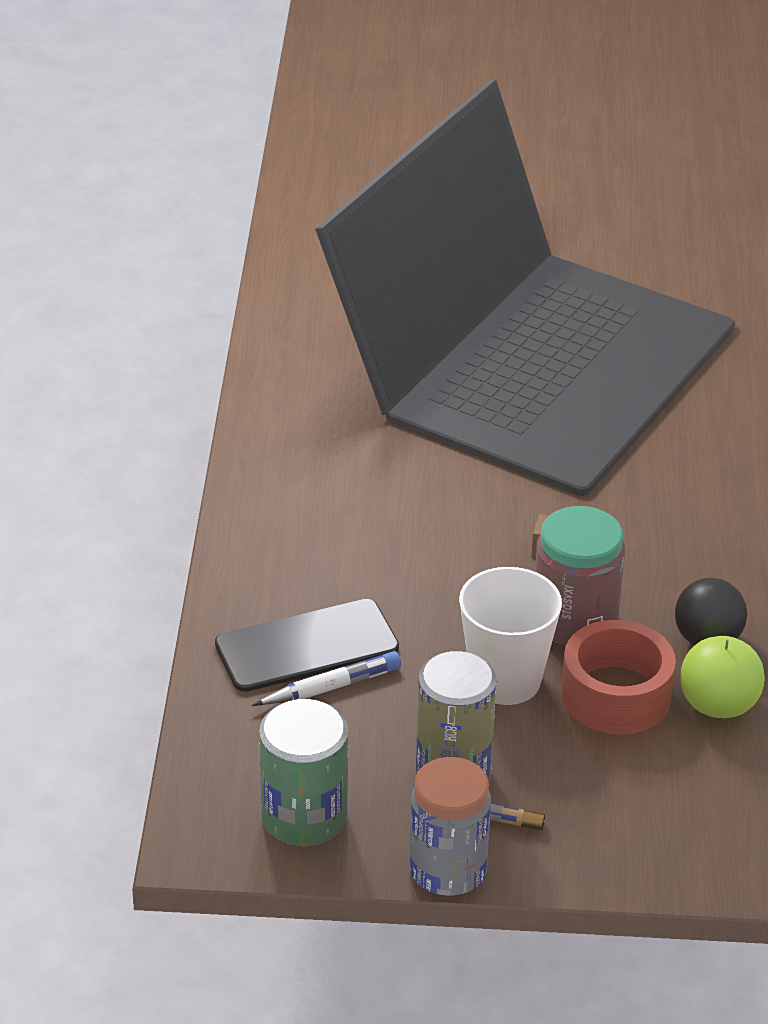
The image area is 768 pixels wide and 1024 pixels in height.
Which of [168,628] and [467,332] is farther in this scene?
[168,628]

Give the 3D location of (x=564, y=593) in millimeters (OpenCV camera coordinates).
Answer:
(165, 74, 2287)

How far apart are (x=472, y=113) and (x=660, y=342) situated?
1.043ft

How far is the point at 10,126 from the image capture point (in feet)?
14.333

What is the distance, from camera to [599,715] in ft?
7.337

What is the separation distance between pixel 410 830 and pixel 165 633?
4.372 feet

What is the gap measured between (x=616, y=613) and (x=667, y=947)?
77.0cm

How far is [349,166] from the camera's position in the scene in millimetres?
2974

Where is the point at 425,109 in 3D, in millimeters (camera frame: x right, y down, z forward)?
(51, -494, 3077)

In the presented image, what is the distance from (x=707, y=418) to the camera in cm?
260.6

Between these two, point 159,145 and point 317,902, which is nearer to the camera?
point 317,902

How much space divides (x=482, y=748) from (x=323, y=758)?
15.6 cm

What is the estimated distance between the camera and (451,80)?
3.132 meters

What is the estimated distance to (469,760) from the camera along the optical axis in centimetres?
214.8

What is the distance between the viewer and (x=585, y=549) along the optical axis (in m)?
2.267

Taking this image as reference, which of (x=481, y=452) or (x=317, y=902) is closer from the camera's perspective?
(x=317, y=902)

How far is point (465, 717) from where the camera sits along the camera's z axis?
2.113 m
